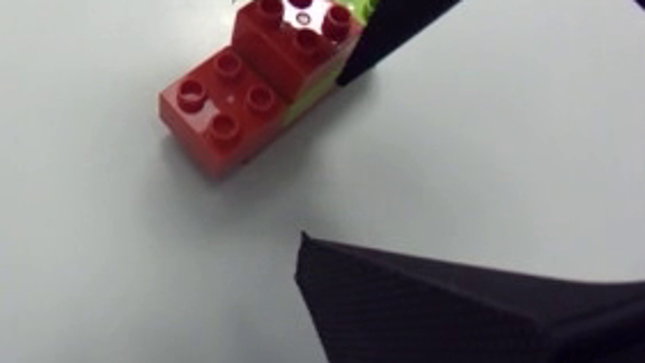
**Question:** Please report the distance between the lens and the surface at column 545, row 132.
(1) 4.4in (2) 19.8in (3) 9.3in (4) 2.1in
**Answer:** 3

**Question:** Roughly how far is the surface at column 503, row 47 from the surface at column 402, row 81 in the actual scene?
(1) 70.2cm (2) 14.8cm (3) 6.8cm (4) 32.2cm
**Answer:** 3

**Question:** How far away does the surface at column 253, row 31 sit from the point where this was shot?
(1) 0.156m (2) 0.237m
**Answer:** 1

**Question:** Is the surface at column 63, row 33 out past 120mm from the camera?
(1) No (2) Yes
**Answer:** 2

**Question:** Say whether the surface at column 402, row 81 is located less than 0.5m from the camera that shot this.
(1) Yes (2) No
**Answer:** 1

